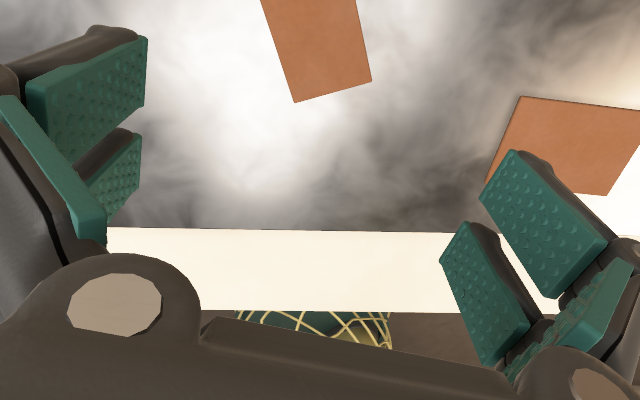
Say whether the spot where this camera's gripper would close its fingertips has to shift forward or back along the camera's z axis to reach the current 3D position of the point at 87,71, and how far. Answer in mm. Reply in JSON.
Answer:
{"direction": "back", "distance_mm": 48}

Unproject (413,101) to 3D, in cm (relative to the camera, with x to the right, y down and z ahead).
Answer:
(8.2, -8.7, 34.3)

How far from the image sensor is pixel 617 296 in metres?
0.070

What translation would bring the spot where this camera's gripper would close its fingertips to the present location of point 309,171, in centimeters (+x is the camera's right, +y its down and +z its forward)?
(-1.0, -1.7, 25.3)

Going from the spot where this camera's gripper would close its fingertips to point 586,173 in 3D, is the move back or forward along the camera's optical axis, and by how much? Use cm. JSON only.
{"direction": "forward", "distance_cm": 25.2}

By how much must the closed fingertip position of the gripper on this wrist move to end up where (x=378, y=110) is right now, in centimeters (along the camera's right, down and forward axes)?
(5.3, -6.9, 21.8)

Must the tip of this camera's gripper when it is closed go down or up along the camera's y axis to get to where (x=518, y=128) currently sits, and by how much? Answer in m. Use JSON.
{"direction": "up", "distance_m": 0.054}

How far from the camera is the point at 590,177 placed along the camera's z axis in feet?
1.256

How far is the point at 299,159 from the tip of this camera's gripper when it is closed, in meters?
0.248

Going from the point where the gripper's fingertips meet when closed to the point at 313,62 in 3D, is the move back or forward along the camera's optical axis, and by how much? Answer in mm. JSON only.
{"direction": "forward", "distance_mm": 192}

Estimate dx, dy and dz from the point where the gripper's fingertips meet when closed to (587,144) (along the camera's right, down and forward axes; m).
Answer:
(0.249, -0.041, 0.234)

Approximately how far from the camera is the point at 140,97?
11.2 cm

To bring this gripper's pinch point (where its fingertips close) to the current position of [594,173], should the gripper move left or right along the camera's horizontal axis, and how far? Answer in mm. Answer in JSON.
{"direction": "right", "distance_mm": 268}

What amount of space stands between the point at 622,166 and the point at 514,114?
0.130 meters

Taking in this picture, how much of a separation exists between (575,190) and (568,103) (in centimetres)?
9.9

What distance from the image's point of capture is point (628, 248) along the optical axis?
86mm

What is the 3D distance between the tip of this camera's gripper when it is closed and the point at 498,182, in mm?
58

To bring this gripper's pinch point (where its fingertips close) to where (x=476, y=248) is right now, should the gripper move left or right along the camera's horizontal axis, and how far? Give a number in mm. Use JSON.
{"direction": "right", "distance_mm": 52}

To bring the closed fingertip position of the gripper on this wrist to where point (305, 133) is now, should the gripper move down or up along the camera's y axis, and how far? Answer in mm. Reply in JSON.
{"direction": "up", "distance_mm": 51}

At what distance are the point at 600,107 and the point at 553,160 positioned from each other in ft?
0.189
